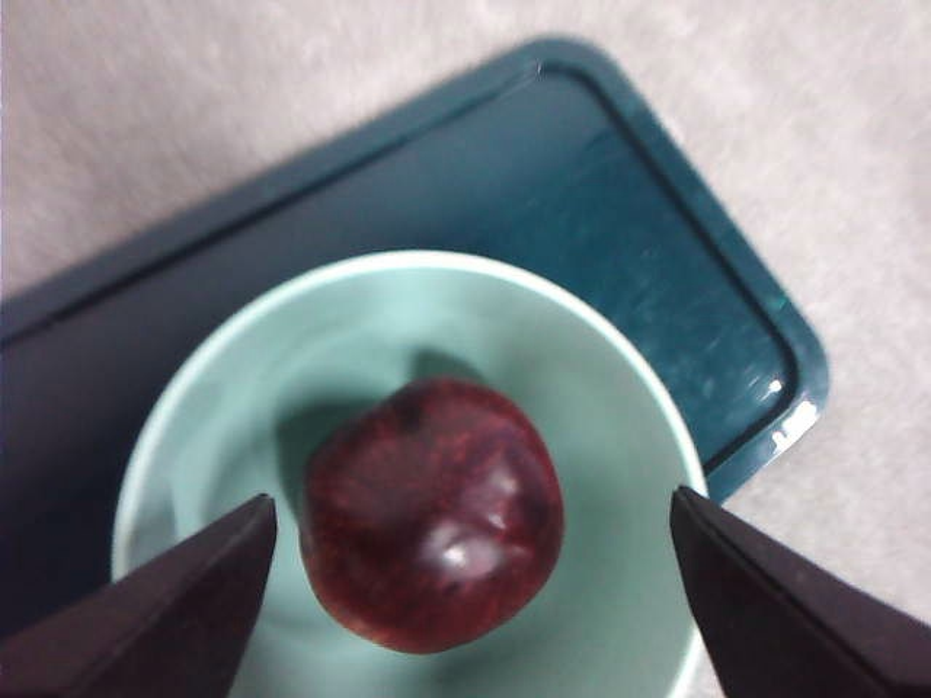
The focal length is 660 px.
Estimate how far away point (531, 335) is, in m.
0.167
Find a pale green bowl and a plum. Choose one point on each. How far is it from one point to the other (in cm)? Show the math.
Pale green bowl: pixel (611, 422), depth ≈ 16.5 cm
Plum: pixel (432, 515), depth ≈ 13.7 cm
Offset across the image ≈ 4.6 cm
Depth offset = 16.5 − 13.7 = 2.8 cm
Total distance = √(offset across the image² + depth offset²) = √(4.6² + 2.8²) = 5.4 cm
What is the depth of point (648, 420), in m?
0.156
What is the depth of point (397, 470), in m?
0.142
